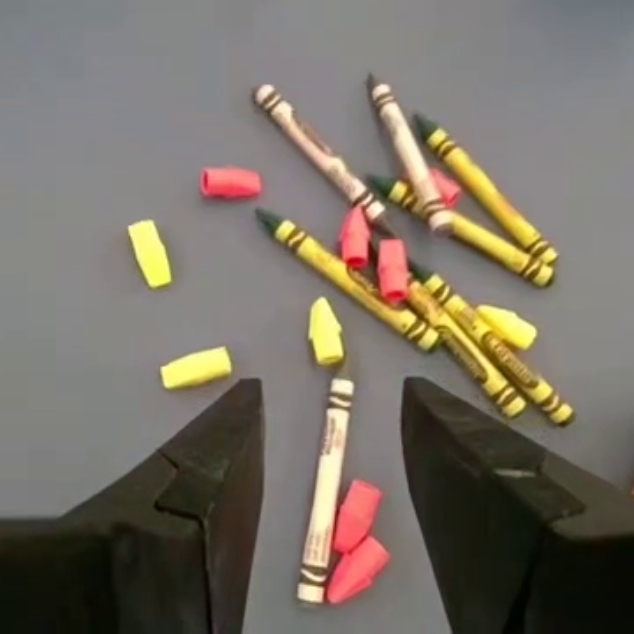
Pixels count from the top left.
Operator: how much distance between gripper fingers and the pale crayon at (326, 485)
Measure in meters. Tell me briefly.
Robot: 0.103m, roughly.
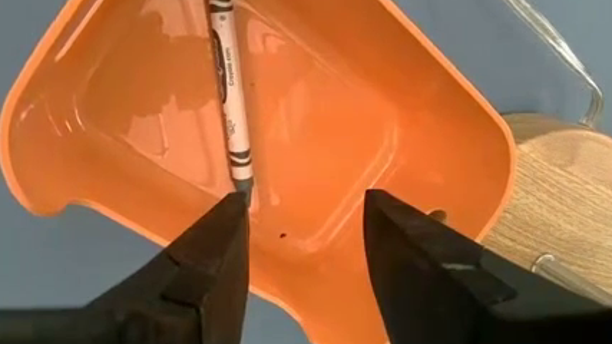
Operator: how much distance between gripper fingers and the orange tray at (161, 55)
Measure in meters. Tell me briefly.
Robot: 0.095m, roughly.
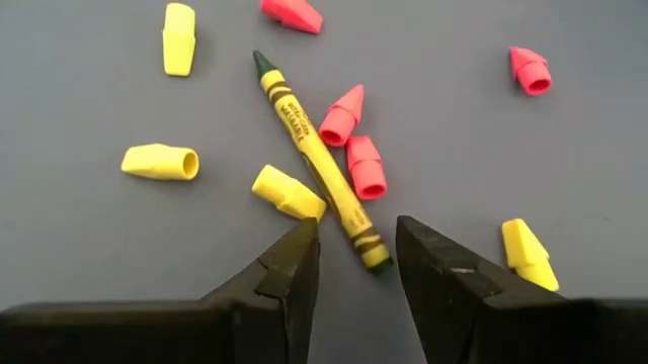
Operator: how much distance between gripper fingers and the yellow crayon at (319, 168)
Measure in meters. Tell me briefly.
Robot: 0.026m, roughly.
